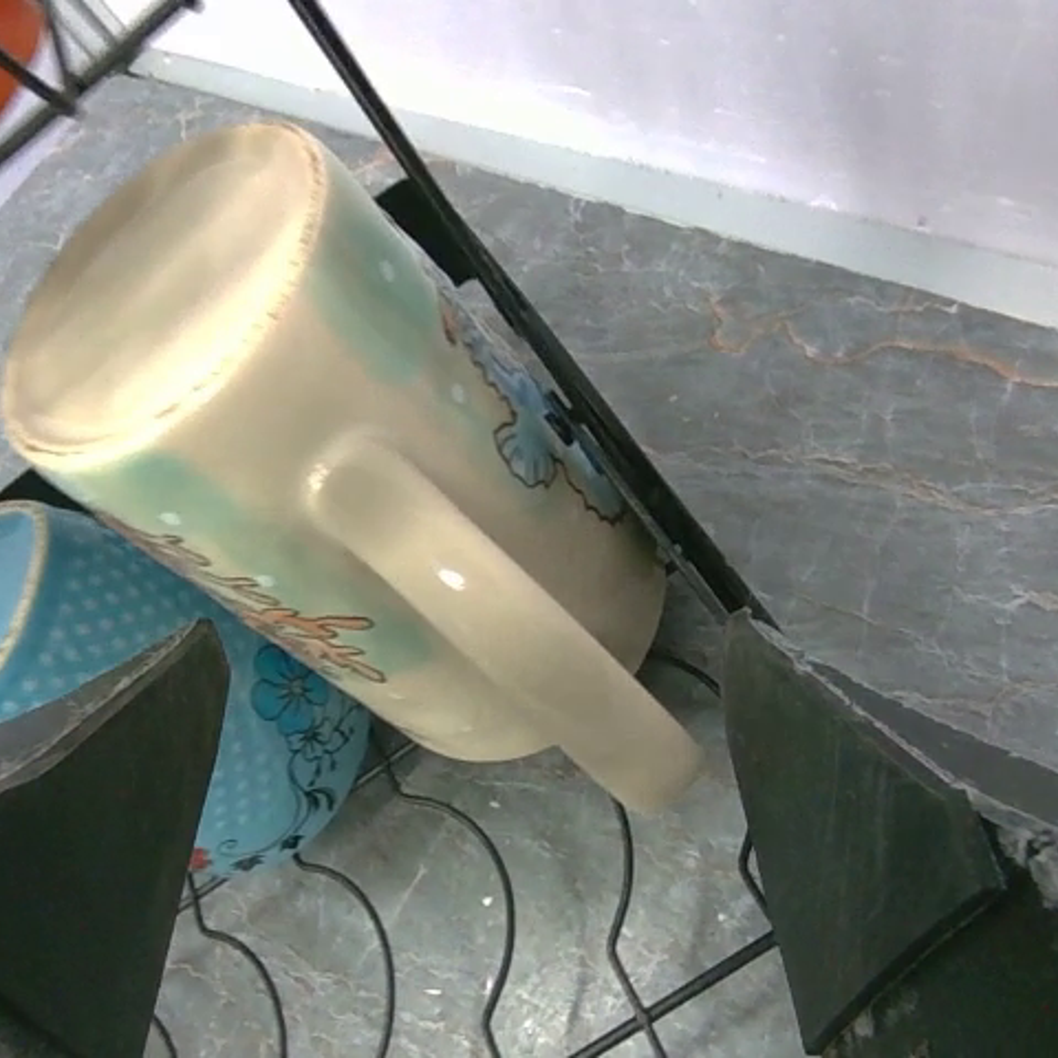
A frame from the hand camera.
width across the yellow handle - 0.017 m
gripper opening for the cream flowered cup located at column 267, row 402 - 0.073 m
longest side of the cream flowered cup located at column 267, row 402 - 0.155 m
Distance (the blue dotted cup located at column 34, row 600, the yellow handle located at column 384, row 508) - 0.087 m
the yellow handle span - 0.088 m
